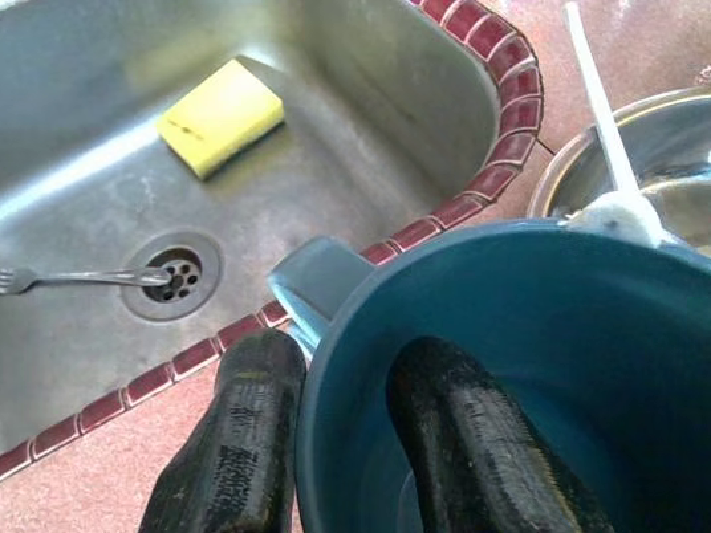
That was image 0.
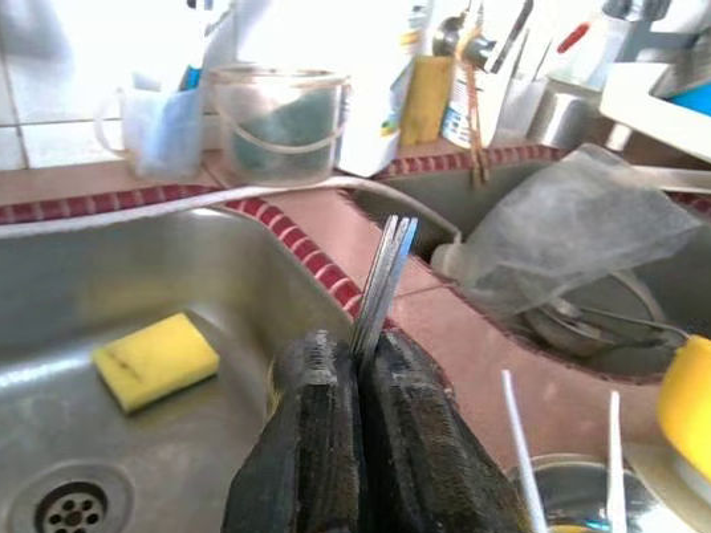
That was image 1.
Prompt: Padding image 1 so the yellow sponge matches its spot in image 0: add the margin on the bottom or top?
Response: Bottom

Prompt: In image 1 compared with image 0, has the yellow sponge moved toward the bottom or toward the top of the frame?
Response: Toward the bottom

